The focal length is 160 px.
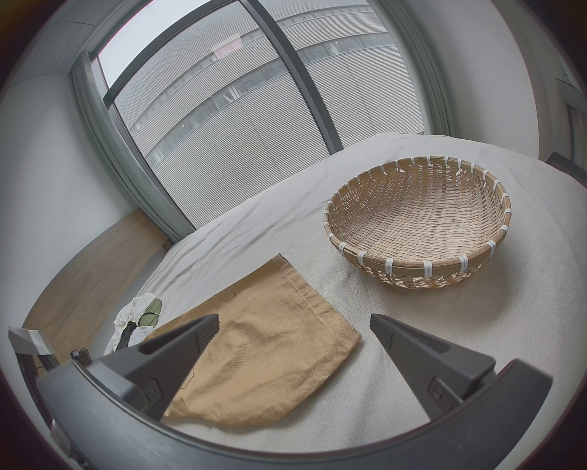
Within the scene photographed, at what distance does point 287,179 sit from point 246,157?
398 mm

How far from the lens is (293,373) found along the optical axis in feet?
0.514

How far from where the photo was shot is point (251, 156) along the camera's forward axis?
3.684 ft

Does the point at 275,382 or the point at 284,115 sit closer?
the point at 275,382

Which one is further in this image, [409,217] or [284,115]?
[284,115]

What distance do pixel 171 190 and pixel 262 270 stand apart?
4.552 ft

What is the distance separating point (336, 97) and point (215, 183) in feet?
3.657

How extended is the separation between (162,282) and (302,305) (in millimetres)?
826

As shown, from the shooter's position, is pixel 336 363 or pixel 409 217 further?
pixel 409 217

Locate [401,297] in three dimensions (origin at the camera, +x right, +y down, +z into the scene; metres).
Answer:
(0.135, 0.078, 0.170)

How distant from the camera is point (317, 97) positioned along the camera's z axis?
86.7 cm

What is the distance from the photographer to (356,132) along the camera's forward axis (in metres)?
1.000

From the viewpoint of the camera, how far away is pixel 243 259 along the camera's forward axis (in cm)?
44.6

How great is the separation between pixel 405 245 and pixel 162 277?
106.4 centimetres

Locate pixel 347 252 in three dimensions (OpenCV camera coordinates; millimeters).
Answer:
(62, 20, 180)

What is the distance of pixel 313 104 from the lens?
897 mm

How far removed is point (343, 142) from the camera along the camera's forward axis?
1.039m

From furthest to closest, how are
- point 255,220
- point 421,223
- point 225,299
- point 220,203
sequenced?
1. point 220,203
2. point 255,220
3. point 225,299
4. point 421,223

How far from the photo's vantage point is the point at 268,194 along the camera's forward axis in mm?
926

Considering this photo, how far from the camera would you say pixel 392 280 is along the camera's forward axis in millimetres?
155

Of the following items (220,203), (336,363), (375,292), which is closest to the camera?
(336,363)

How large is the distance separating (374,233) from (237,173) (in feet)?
3.837

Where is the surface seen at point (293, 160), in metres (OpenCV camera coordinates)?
(0.001, -0.564, 1.162)
